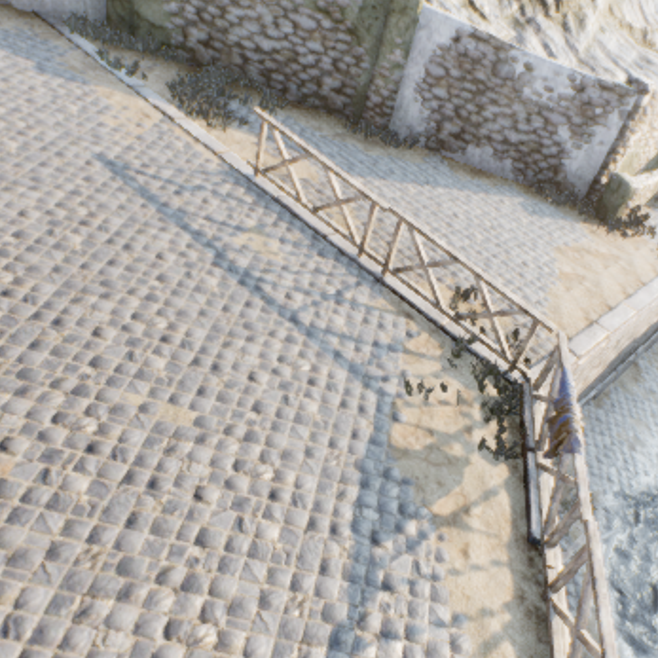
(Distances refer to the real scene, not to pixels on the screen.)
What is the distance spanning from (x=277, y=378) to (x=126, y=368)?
6.07 ft

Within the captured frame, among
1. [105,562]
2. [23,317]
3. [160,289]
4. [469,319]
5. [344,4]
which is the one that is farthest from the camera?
[344,4]

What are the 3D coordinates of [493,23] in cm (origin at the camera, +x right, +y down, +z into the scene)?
(489, -870, 1799)

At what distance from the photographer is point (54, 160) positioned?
37.7 ft

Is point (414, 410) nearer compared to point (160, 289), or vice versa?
point (414, 410)

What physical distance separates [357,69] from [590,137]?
6.03 m

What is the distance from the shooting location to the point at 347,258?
1122cm

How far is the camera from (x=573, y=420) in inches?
281

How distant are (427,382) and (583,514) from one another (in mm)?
3427

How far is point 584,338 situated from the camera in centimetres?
1072

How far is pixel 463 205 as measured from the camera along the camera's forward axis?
14178 millimetres

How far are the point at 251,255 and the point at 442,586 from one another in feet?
20.9

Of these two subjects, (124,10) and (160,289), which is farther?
(124,10)

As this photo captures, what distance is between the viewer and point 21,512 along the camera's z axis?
6.28m

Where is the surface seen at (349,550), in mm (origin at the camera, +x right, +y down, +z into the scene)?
(251, 2469, 6529)

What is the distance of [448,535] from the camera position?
6909 millimetres

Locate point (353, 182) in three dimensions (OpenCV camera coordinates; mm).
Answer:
(512, -2442, 10810)

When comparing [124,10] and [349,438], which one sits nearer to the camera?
[349,438]

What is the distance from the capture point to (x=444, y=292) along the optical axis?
36.3ft

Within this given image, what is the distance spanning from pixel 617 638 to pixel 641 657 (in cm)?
51

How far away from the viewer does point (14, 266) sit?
9122 millimetres

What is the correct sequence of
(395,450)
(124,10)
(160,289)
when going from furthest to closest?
(124,10) → (160,289) → (395,450)

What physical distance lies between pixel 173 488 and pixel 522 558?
13.5ft
